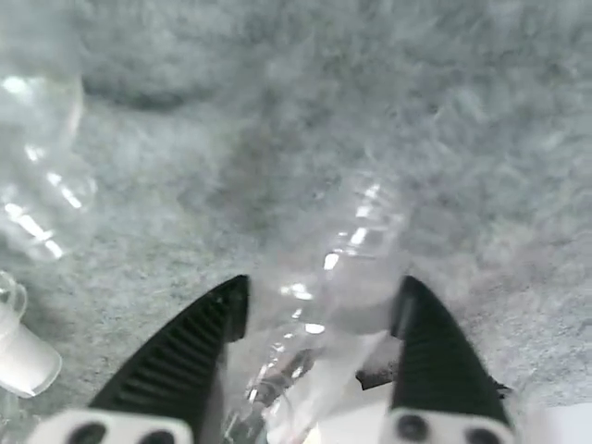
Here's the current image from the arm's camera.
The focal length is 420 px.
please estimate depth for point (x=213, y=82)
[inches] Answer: Maybe 3.9 in.
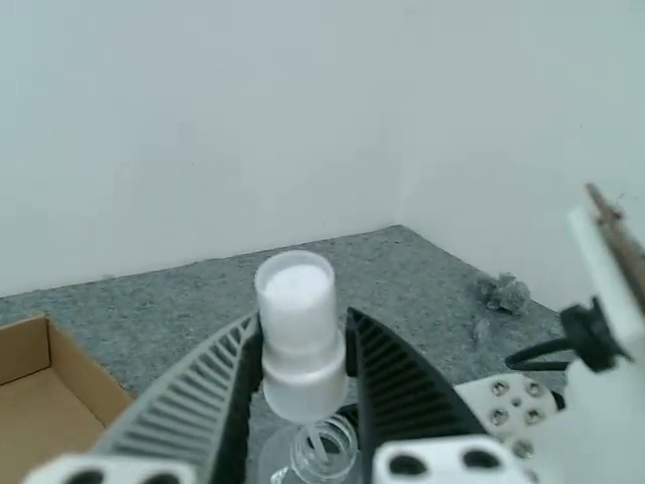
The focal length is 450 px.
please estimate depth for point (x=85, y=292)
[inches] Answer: Maybe 21.7 in.
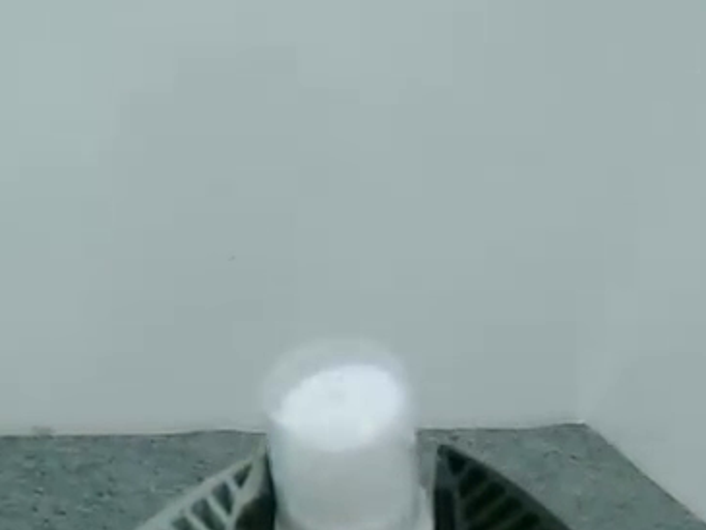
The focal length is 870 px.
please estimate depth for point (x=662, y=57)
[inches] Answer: Maybe 30.1 in.
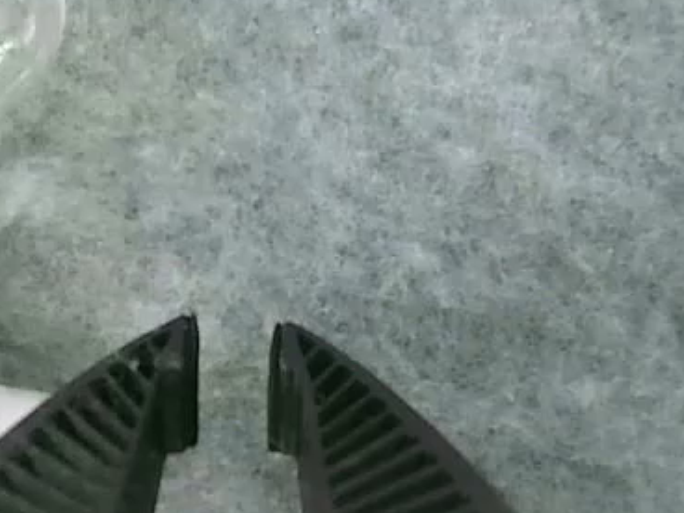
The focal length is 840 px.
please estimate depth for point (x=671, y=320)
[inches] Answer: Maybe 5.7 in.
